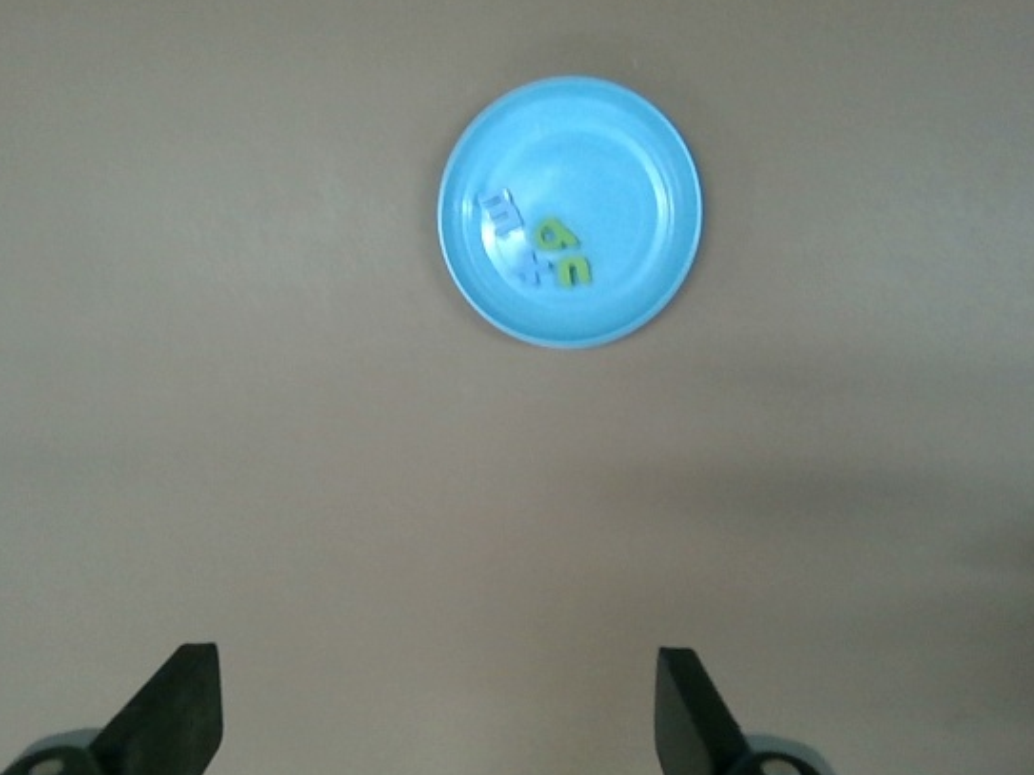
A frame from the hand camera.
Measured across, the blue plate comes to 20.0 cm.
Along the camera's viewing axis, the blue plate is 56.1 cm out.
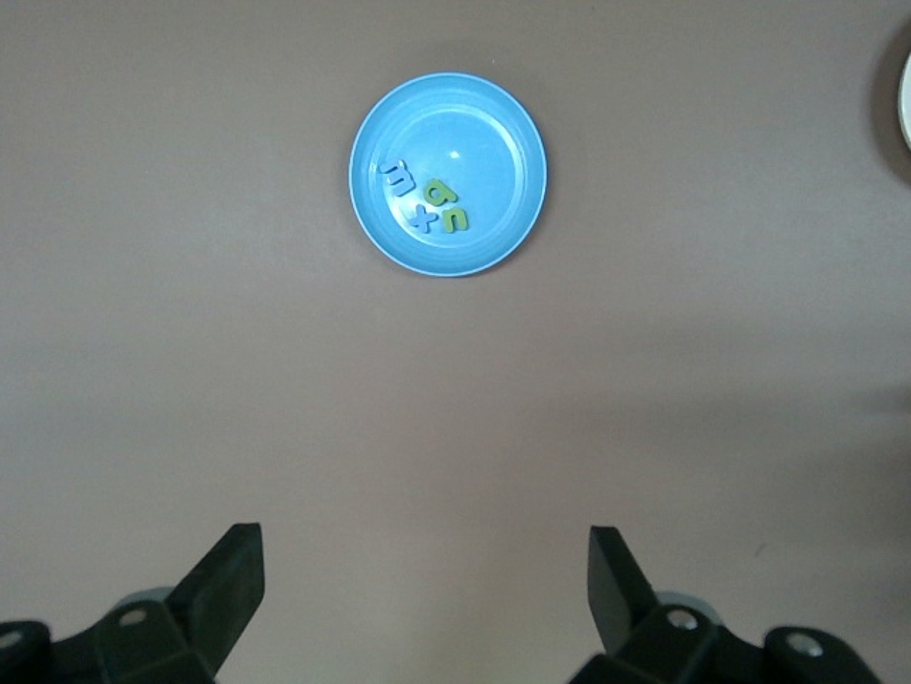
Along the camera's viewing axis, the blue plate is 56.2 cm out.
